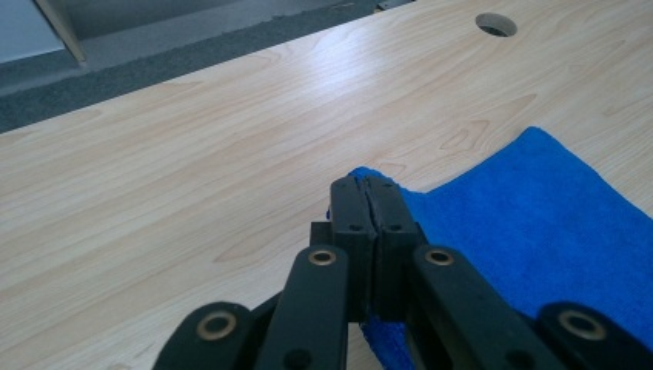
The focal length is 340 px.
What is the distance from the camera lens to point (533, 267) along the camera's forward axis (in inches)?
8.61

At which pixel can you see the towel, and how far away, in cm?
[492,224], 23.4 cm

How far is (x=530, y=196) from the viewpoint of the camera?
0.248 m

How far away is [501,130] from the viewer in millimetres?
294

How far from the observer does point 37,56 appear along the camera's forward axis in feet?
3.539

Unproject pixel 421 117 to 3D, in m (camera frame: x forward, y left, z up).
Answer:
(0.296, -0.083, 0.059)

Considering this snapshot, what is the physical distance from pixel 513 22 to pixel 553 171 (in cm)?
23.3

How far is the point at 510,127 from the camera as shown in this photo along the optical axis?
0.296m

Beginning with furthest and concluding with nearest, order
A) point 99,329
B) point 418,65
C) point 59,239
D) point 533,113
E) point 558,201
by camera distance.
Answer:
point 418,65 > point 533,113 > point 558,201 > point 59,239 > point 99,329

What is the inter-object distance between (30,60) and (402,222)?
145.5 centimetres

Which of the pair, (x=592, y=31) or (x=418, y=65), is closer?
(x=418, y=65)

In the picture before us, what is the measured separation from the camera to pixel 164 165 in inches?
9.85

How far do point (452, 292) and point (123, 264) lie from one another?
0.692 feet

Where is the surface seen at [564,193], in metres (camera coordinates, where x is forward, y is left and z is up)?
(0.250, -0.179, -0.006)

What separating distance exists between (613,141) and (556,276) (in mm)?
165

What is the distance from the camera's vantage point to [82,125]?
10.50 inches

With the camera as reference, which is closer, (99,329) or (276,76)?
(99,329)

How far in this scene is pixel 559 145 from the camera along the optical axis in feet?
0.901
